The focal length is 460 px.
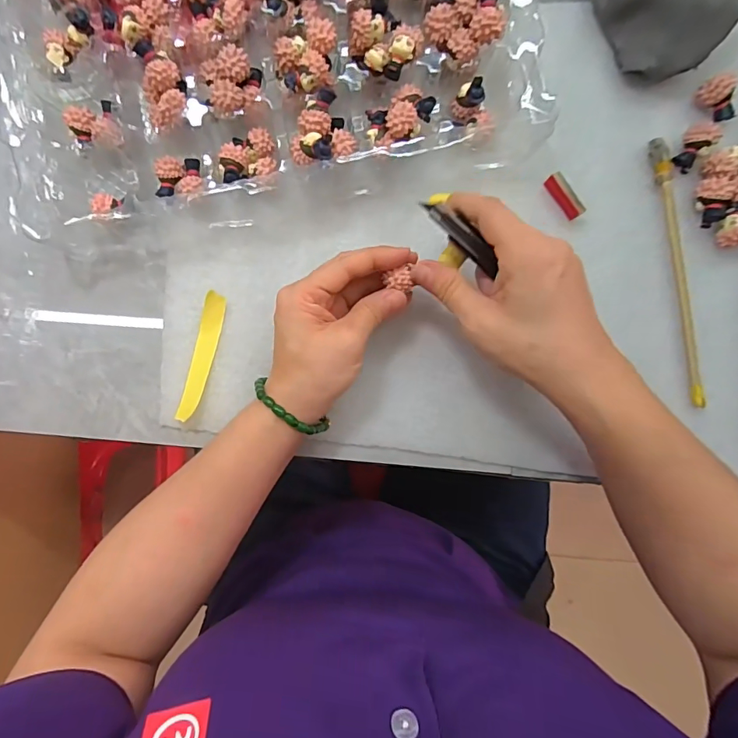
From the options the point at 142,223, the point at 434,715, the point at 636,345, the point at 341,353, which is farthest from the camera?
the point at 636,345

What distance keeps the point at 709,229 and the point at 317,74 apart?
0.29 metres

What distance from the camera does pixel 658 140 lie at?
342mm

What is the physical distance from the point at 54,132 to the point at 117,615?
1.019ft

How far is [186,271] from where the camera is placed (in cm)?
32.0

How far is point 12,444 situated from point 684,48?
626 mm

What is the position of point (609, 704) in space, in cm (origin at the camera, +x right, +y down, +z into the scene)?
(10.5, 15.0, 22.0)

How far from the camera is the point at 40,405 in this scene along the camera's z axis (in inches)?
12.14

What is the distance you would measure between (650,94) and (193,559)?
444mm

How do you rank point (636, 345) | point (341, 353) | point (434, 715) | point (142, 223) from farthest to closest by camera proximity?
1. point (636, 345)
2. point (142, 223)
3. point (341, 353)
4. point (434, 715)

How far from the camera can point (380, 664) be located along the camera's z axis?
222 mm

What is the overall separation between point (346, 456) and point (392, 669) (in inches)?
5.37

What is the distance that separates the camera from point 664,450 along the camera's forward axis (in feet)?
0.85

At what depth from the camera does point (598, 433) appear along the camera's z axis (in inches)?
10.21

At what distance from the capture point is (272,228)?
1.069 feet

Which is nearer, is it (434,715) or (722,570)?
(434,715)

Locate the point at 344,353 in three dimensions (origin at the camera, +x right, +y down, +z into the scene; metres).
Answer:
(-0.017, -0.010, 0.269)

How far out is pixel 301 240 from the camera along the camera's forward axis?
0.33 m

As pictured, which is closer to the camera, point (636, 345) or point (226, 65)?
point (226, 65)

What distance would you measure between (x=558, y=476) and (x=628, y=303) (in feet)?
0.44

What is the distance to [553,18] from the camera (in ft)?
1.16

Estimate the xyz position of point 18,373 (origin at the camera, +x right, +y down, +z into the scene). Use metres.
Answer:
(-0.262, 0.003, 0.311)
